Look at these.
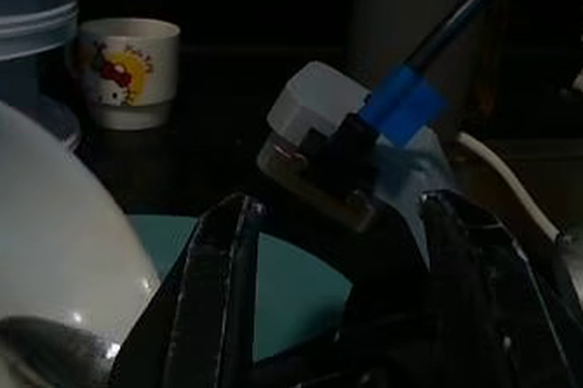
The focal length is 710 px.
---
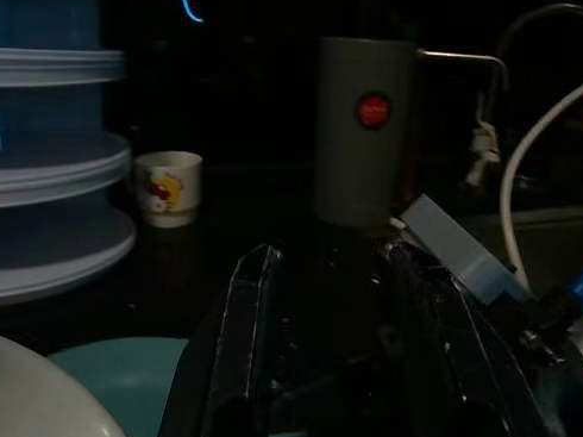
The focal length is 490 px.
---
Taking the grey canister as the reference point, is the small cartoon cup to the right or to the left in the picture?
left
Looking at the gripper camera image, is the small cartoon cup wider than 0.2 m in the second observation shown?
no
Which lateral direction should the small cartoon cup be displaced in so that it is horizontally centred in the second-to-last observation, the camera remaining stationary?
right
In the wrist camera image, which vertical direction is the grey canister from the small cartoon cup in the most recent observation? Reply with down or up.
up
